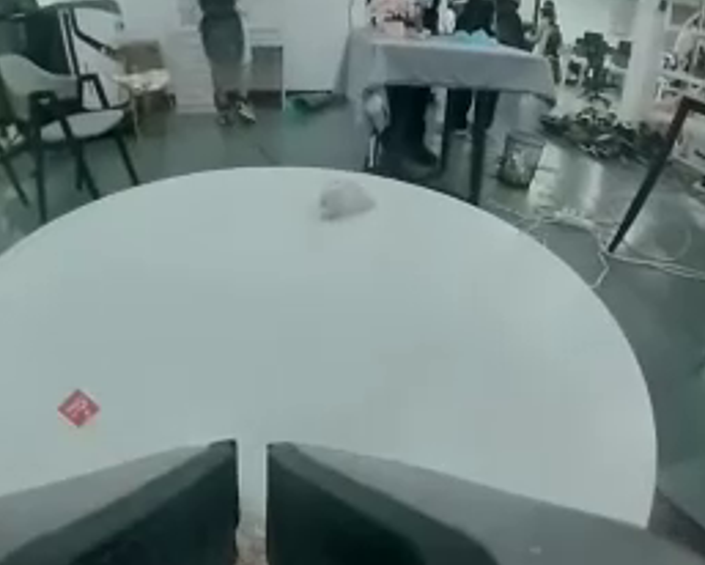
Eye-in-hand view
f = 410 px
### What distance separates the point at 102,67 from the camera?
around 2.513 m

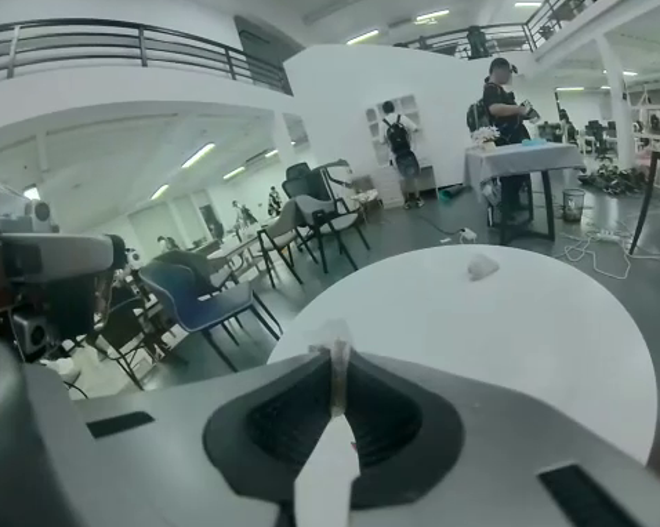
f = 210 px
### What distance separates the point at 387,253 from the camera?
around 2.130 m

